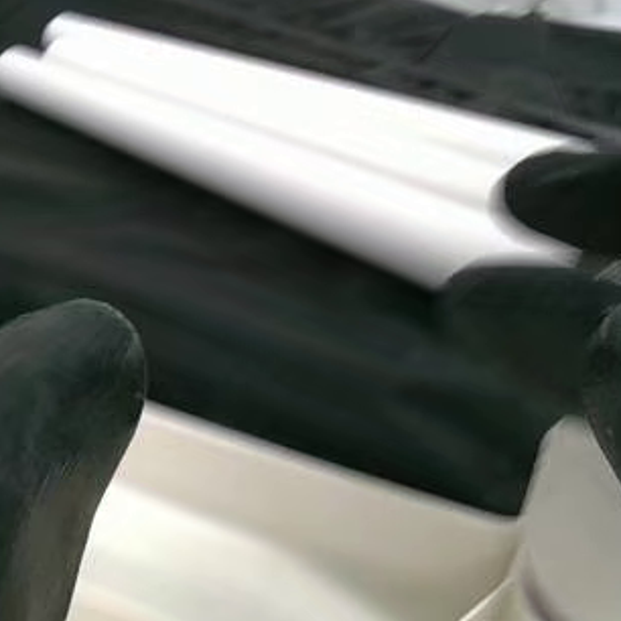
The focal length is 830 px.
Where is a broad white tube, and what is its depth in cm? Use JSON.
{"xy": [419, 234], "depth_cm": 32.7}
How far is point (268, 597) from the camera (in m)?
0.216
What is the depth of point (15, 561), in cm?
6.3
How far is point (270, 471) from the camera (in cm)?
24.2
